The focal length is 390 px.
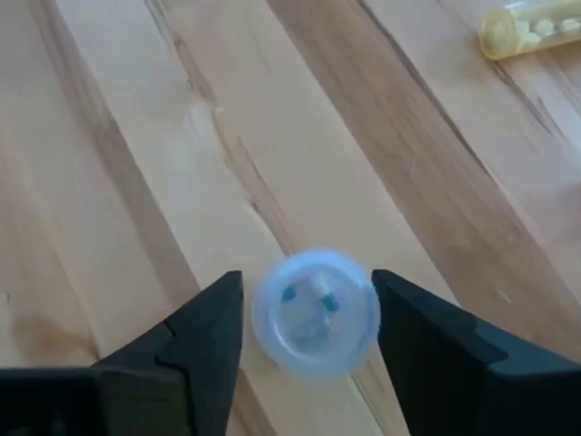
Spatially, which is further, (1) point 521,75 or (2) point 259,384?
(1) point 521,75

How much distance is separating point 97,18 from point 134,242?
108 mm

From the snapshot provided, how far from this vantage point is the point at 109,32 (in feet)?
0.578

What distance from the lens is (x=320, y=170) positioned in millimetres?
170

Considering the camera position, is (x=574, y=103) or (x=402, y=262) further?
(x=574, y=103)

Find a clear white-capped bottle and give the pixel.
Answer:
[314, 311]

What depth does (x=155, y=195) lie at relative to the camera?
0.161 m

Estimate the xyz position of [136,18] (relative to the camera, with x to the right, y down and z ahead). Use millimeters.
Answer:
(-72, -93, 179)

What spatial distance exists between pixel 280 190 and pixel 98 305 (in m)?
0.085

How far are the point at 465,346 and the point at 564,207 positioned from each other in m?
0.145

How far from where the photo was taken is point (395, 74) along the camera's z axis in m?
0.183

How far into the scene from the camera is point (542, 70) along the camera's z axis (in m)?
0.190

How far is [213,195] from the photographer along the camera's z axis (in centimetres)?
16.3

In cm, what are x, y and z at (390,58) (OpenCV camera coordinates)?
(4.7, -7.5, 18.5)

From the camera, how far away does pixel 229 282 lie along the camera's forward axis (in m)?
0.095

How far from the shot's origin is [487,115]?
7.16 inches

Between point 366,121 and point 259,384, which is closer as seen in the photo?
point 259,384
